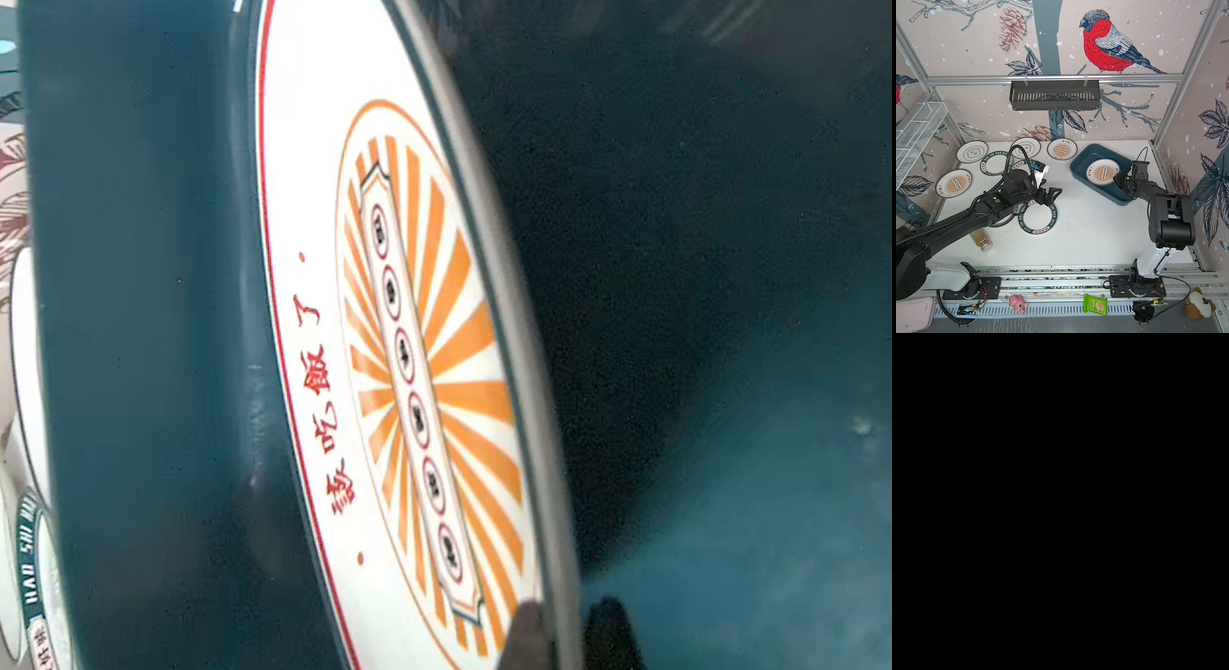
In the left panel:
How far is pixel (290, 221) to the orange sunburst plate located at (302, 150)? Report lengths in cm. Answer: 2.6 cm
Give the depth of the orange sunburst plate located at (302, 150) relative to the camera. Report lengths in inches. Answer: 7.6 in
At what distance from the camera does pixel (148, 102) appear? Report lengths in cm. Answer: 25.8 cm
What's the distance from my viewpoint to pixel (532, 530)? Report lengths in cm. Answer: 8.6 cm
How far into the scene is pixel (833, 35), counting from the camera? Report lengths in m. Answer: 0.104 m
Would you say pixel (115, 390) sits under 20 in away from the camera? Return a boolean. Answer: True
